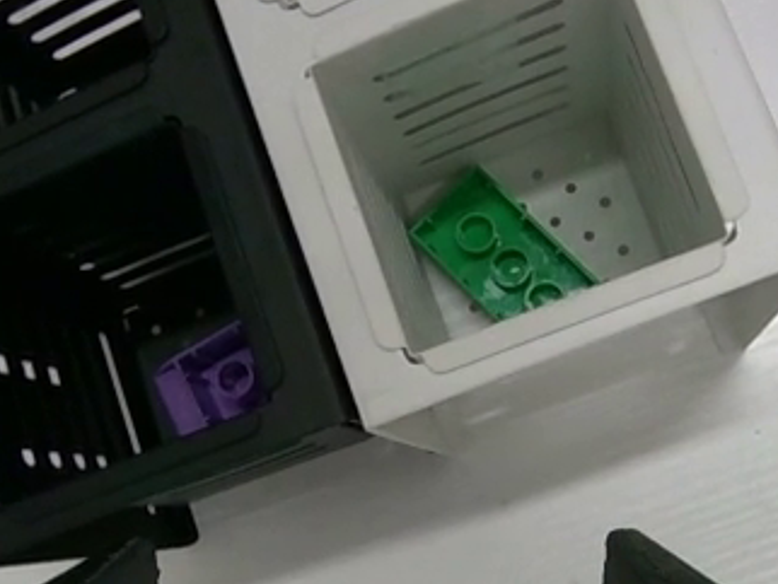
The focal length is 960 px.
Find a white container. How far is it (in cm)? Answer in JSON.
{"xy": [535, 32], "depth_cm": 24.4}
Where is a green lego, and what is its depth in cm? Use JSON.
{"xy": [474, 232], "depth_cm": 31.3}
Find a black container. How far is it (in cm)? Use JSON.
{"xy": [73, 206], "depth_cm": 25.7}
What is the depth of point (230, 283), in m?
0.225
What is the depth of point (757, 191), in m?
0.202
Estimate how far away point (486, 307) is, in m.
0.308
